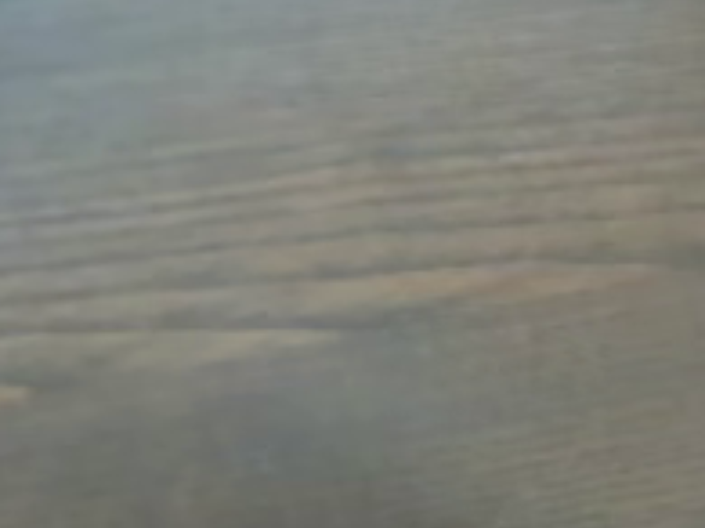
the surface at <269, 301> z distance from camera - 32.0 centimeters
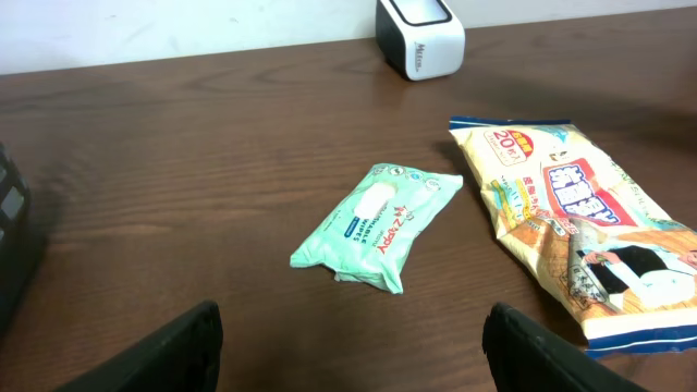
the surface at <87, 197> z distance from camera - 30.9 centimeters
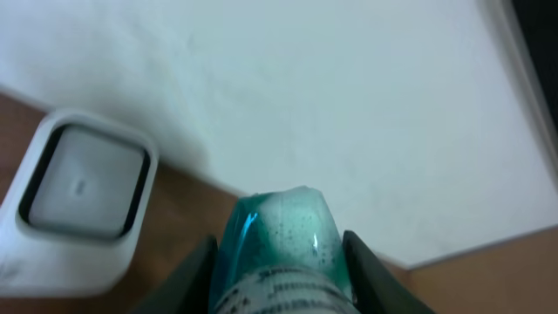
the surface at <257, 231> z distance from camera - 8.3 centimeters
